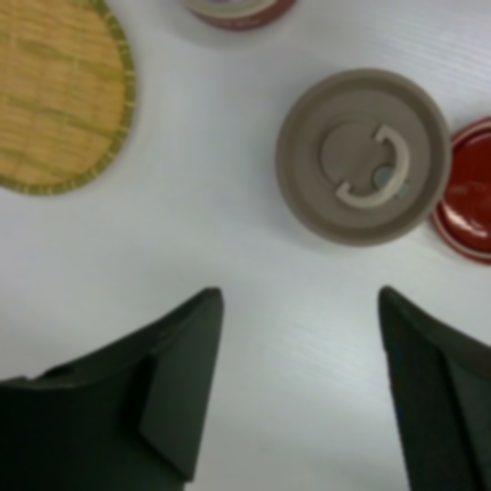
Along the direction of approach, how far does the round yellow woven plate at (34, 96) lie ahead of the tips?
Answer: 22.3 cm
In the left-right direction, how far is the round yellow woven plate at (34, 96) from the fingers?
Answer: Left: 22.0 cm
